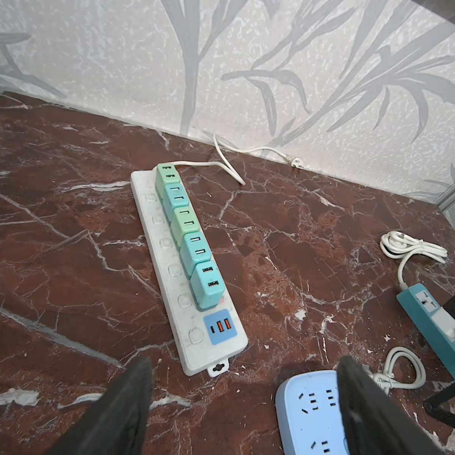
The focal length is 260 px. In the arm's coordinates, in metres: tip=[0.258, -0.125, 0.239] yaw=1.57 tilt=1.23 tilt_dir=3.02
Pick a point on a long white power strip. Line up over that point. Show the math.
Long white power strip: at (157, 243)
Where the gripper would land: (162, 441)
Offset right in the image ≈ -0.051 m
Offset up in the image ≈ 0.199 m
Image right, in the arm's axes = (cos(yaw), sin(yaw)) = (cos(1.57), sin(1.57)) = (0.001, 1.000)
Image up, in the arm's axes = (-sin(yaw), cos(yaw)) = (-1.000, 0.001)
Move = offset right × image right + offset up × image up = -0.051 × (0.001, 1.000) + 0.199 × (-1.000, 0.001) = (-0.199, -0.051) m
New position = tip + move = (0.258, -0.125) + (-0.199, -0.051) = (0.059, -0.176) m
Length of the move = √((-0.199)² + (-0.051)²) = 0.205 m
Lined up to begin with (within 0.02 m)? 0.205 ≥ 0.02, so no
